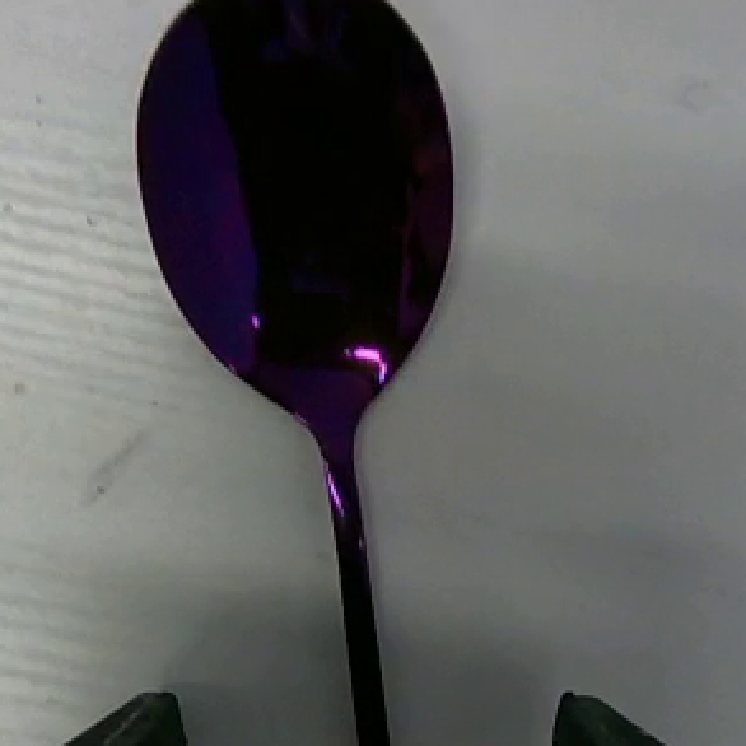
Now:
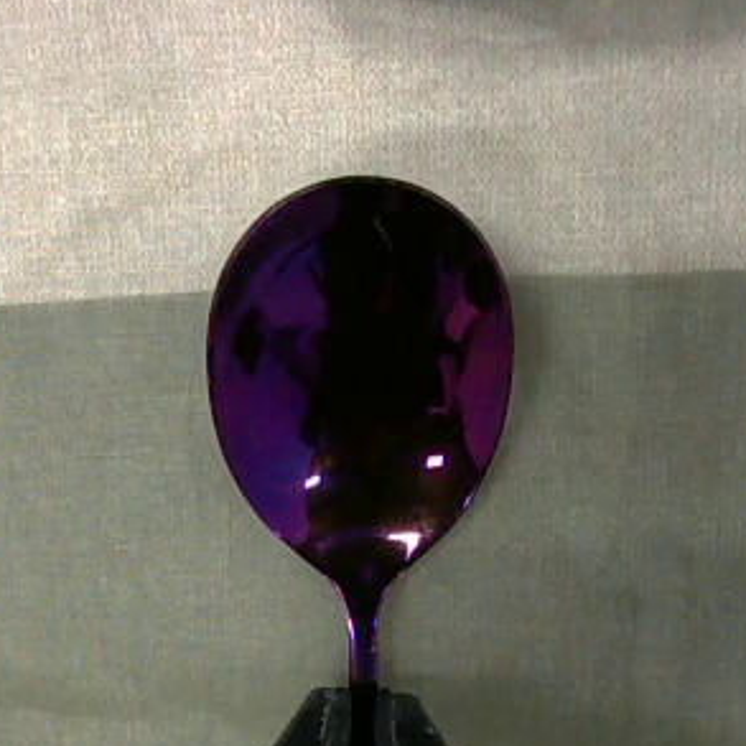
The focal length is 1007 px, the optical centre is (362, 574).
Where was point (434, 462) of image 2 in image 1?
moved
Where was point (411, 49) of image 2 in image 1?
out of view
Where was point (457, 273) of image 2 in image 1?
moved
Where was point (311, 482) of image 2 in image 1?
moved
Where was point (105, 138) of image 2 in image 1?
out of view
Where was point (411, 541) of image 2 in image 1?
moved
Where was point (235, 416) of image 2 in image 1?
moved
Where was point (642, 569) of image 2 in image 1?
out of view
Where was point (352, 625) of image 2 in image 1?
moved
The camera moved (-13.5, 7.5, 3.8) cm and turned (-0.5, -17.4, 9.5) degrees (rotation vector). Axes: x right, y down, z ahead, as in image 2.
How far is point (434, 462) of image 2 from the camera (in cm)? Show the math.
In image 1: it moved, so can't triangulate
Depth: about 12.9 cm
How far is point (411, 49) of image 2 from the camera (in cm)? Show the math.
In image 1: out of view, so can't triangulate
Depth: about 13.5 cm
